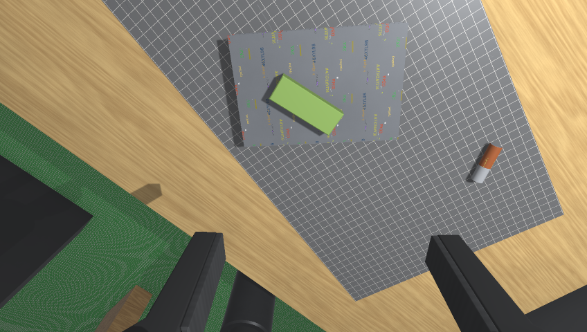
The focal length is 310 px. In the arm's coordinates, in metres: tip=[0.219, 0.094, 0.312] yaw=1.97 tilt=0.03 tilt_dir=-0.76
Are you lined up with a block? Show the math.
Block: pixel (306, 104)
Where the gripper would land: (315, 88)
Offset right in the image ≈ -0.008 m
Offset up in the image ≈ -0.014 m
Image right, in the arm's axes = (cos(yaw), sin(yaw)) = (cos(1.97), sin(1.97)) = (-0.389, 0.921)
Image up, in the arm's axes = (-sin(yaw), cos(yaw)) = (-0.921, -0.389)
Move = offset right · image right + offset up · image up = -0.008 · (-0.389, 0.921) + (-0.014) · (-0.921, -0.389) = (0.016, -0.002) m
Target = tip + move = (0.219, 0.094) + (0.016, -0.002) = (0.235, 0.092) m
Distance to move = √(0.016² + (-0.002)²) = 0.016 m
Lined up (within 0.02 m)? 0.016 < 0.02, so yes
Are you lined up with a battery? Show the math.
Battery: pixel (485, 163)
Where the gripper would land: (315, 88)
Offset right in the image ≈ 0.212 m
Offset up in the image ≈ -0.090 m
Image right, in the arm's axes = (cos(yaw), sin(yaw)) = (cos(1.97), sin(1.97)) = (-0.389, 0.921)
Image up, in the arm's axes = (-sin(yaw), cos(yaw)) = (-0.921, -0.389)
Move = offset right · image right + offset up · image up = 0.212 · (-0.389, 0.921) + (-0.090) · (-0.921, -0.389) = (0.000, 0.230) m
Target = tip + move = (0.219, 0.094) + (0.000, 0.230) = (0.219, 0.324) m
Distance to move = √(0.000² + 0.230²) = 0.230 m
Lined up (within 0.02 m)? 0.230 ≥ 0.02, so no
